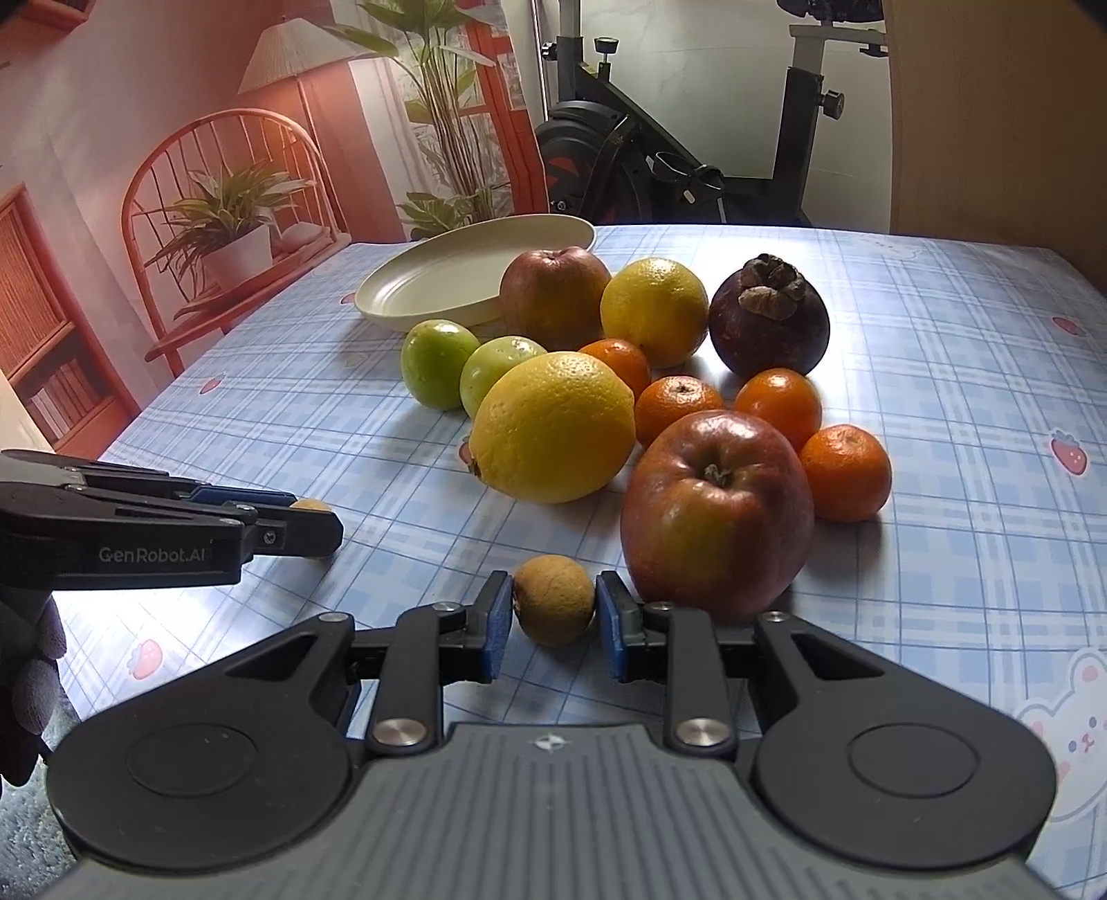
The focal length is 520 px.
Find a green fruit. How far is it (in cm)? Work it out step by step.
Pixel: (436, 348)
Opposite edges: (422, 404), (448, 321)
Apparent span = sqrt((448 - 422)^2 + (404 - 321)^2) = 87 px
True span ≈ 4.5 cm
Depth = focal length * true span / apparent span = 520 * 4.5 / 87 = 26.9 cm
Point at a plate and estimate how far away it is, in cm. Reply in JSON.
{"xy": [447, 276], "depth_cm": 41.9}
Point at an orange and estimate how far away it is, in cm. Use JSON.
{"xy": [847, 466], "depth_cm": 15.4}
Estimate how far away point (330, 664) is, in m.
0.071
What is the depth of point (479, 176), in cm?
102.7
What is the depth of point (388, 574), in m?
0.199
